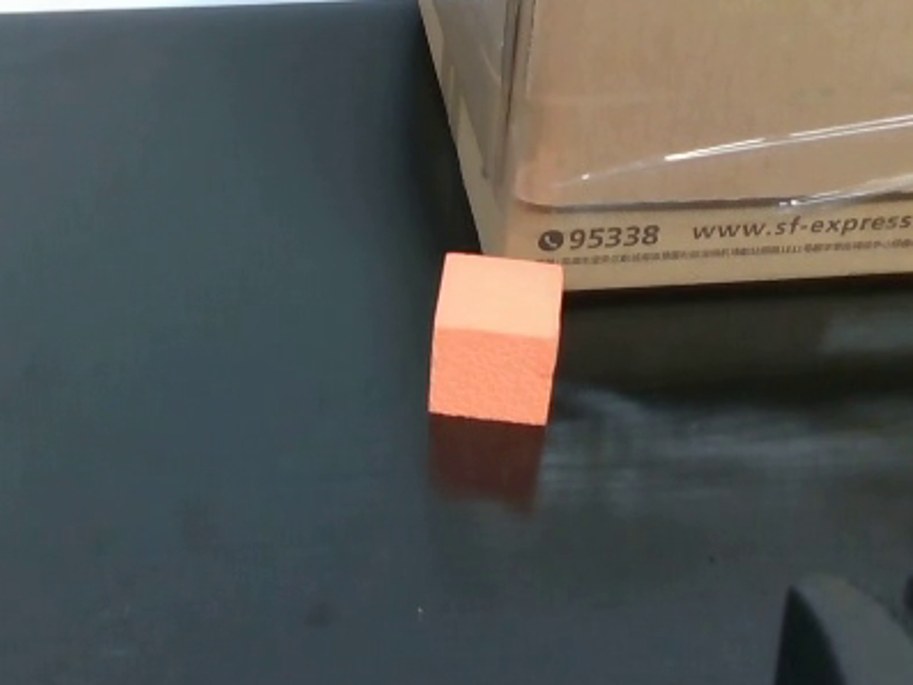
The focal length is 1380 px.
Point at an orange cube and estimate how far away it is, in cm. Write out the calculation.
Position in the image: (497, 334)
Edge pixels: (487, 419), (505, 257)
Apparent size = sqrt((505 - 487)^2 + (419 - 257)^2) = 163 px
Actual size ≈ 5.2 cm
Distance = focal length * actual size / apparent size = 1380 * 5.2 / 163 = 44.0 cm
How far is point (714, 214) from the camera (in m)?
0.458
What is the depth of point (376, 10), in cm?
63.4
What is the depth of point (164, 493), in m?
0.408
